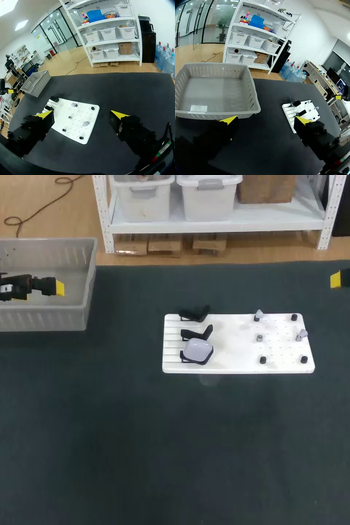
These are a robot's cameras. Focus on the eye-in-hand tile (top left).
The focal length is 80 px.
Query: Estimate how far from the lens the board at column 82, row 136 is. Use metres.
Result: 0.230
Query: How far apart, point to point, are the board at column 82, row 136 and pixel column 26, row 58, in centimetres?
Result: 452.1
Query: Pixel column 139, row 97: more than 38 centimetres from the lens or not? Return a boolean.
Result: False
